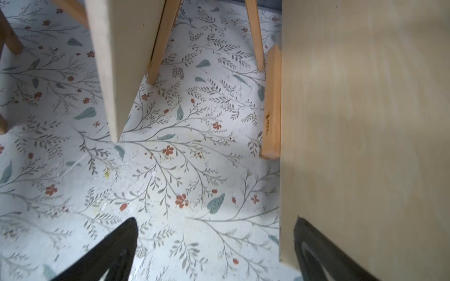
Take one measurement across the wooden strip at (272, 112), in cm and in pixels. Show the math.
True size ≈ 19.0 cm
Edge pixels: (270, 158), (276, 44)
Apparent size = sqrt((276 - 270)^2 + (158 - 44)^2) = 114 px
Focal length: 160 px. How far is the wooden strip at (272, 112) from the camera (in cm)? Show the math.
Distance = focal length * true size / apparent size = 160 * 19.0 / 114 = 26.7 cm
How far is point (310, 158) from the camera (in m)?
0.176
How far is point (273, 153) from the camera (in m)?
0.217
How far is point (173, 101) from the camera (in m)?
0.293
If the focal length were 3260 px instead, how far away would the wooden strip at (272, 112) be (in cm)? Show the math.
Distance = focal length * true size / apparent size = 3260 * 19.0 / 114 = 543.3 cm
